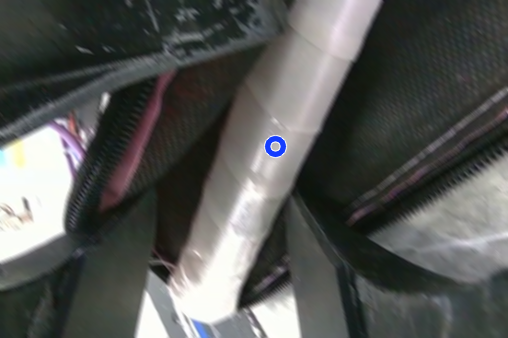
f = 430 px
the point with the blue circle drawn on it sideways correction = 1.6 centimetres right
